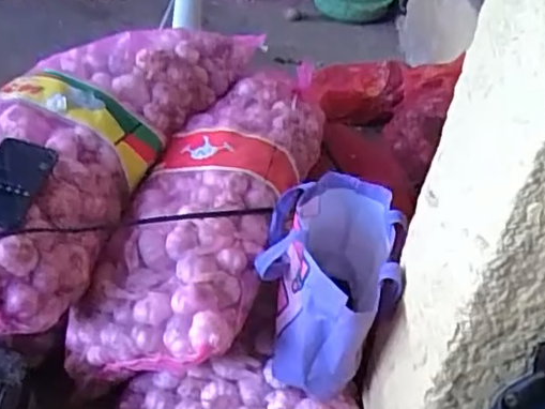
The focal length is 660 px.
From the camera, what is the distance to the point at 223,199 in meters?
0.946

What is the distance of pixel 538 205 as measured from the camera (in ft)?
1.702

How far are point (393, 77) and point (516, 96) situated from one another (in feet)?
4.191

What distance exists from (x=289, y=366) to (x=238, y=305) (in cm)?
10.7

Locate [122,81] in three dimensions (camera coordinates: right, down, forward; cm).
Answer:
(-25.4, -20.7, 110.2)

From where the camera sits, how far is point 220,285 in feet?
2.800

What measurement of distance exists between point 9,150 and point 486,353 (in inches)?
26.24

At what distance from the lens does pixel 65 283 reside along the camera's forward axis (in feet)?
2.810

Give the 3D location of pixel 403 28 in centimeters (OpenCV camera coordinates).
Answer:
(41.6, -56.2, 212.3)

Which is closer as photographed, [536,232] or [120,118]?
[536,232]

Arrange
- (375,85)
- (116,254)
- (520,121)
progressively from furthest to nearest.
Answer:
(375,85) > (116,254) > (520,121)

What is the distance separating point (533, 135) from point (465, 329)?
8.01 inches

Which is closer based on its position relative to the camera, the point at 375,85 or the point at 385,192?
the point at 385,192

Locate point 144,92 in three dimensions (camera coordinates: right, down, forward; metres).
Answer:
(-0.219, -0.191, 1.114)

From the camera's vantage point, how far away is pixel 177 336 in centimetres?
80.8

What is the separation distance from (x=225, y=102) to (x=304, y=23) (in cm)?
123.1

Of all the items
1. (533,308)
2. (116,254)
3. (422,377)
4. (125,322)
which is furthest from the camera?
(116,254)

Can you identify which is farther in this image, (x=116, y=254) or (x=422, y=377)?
(x=116, y=254)

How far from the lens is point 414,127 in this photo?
1462 millimetres

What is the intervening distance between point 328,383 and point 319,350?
0.207ft

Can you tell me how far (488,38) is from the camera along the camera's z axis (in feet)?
1.992

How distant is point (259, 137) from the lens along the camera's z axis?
106.6cm

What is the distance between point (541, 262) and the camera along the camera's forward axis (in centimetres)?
55.5
